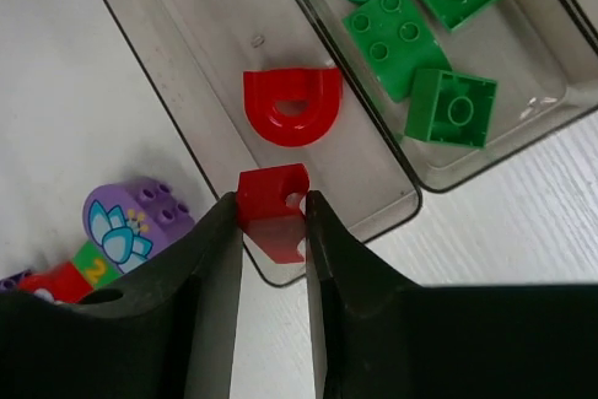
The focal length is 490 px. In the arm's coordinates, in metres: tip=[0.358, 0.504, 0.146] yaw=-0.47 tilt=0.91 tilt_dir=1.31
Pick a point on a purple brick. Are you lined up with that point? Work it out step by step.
Purple brick: pixel (130, 216)
Going straight down, the gripper lands at: (275, 202)
Gap right in the picture ≈ -0.112 m
Gap up in the picture ≈ -0.021 m
Picture right, in the arm's axes = (cos(yaw), sin(yaw)) = (cos(-0.47), sin(-0.47)) = (0.892, -0.453)
Picture up, in the arm's axes = (-sin(yaw), cos(yaw)) = (0.453, 0.892)
Move = gap right × picture right + gap up × picture up = -0.112 × (0.892, -0.453) + (-0.021) × (0.453, 0.892) = (-0.109, 0.032) m
Target = tip + move = (0.358, 0.504) + (-0.109, 0.032) = (0.249, 0.536) m
Distance to move = √((-0.109)² + 0.032²) = 0.114 m
Lined up (within 0.02 m)? 0.114 ≥ 0.02, so no
